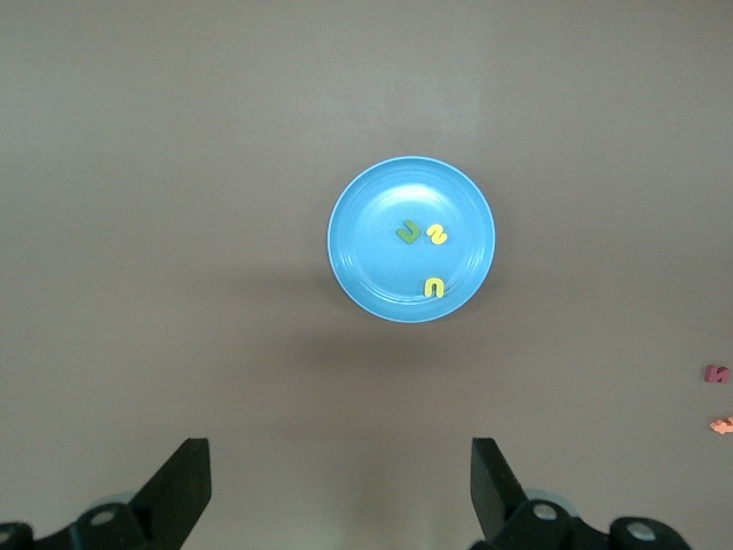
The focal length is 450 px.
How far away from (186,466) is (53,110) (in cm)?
56.9

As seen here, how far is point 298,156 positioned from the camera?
529mm

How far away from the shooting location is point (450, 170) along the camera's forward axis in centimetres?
50.7

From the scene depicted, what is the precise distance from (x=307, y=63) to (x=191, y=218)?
0.758ft

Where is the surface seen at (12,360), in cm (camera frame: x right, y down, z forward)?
(-48.2, 10.8, 59.3)

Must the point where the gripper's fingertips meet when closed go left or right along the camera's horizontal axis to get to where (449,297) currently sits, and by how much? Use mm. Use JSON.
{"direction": "right", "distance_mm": 108}

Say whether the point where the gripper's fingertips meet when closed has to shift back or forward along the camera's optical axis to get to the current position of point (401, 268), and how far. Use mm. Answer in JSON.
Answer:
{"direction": "forward", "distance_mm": 386}

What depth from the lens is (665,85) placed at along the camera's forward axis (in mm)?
504

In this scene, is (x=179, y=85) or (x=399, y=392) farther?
(x=399, y=392)

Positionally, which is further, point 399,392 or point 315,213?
point 399,392

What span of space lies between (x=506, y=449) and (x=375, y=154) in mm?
430

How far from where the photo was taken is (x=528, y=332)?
570 millimetres

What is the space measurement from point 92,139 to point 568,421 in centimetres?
70.5

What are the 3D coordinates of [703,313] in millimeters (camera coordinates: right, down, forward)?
(425, 43, 560)

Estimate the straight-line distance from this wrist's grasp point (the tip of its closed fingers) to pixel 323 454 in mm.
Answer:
487

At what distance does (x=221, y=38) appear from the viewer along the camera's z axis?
503 mm

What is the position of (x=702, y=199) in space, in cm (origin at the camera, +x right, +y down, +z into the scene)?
(40.1, -9.6, 53.0)

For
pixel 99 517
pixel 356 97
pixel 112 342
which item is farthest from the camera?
pixel 112 342

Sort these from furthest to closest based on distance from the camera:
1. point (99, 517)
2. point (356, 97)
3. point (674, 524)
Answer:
point (674, 524) → point (356, 97) → point (99, 517)

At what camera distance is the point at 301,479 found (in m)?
0.623

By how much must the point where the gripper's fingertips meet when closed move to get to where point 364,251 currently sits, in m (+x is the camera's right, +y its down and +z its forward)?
(0.004, -0.097, 0.382)

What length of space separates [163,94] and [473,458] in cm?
54.0

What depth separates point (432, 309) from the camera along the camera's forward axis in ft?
1.791

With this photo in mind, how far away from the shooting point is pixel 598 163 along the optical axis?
52.4 centimetres

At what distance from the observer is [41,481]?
0.631 meters

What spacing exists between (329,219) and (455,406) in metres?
0.297
